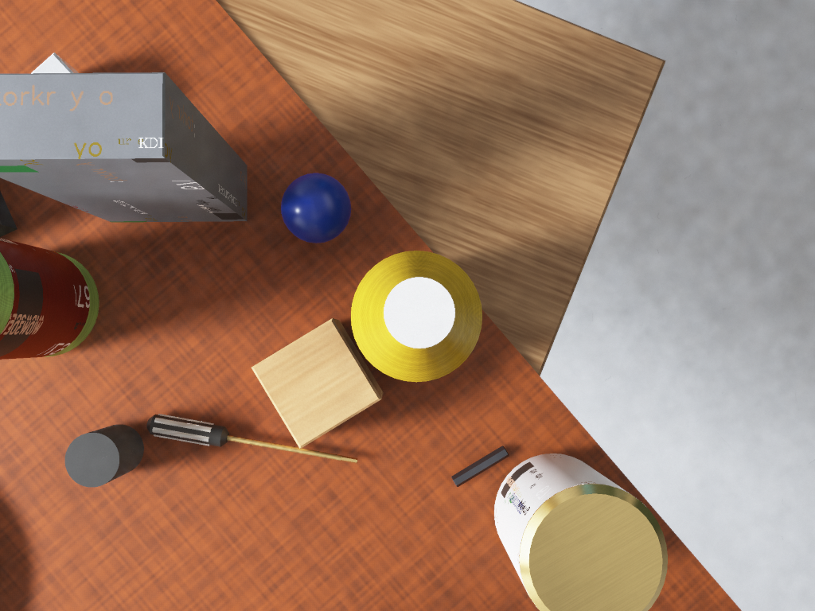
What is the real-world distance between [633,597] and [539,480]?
0.076 meters

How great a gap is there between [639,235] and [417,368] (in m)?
1.120

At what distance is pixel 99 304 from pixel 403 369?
0.769ft

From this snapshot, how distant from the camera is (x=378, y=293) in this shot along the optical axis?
0.356m

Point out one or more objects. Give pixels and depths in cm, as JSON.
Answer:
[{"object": "block", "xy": [317, 382], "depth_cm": 43.7}, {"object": "screwdriver", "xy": [218, 436], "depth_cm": 47.6}]

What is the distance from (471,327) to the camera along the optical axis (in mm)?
366

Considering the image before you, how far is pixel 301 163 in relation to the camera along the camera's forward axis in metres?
0.497

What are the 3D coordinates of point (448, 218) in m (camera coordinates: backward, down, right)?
(-0.499, -0.056, 0.026)

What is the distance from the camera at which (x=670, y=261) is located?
54.72 inches

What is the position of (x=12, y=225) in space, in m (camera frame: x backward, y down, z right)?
(-0.487, -0.051, -0.250)

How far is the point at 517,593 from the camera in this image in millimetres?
487

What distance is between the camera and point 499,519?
45.9 cm

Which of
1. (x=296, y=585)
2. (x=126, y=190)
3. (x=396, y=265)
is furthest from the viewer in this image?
(x=296, y=585)

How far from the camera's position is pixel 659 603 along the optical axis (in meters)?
0.487

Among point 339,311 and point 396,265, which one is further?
point 339,311

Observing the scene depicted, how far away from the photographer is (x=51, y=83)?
1.051 feet

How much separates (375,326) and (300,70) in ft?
0.742

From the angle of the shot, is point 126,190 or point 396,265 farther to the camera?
point 126,190
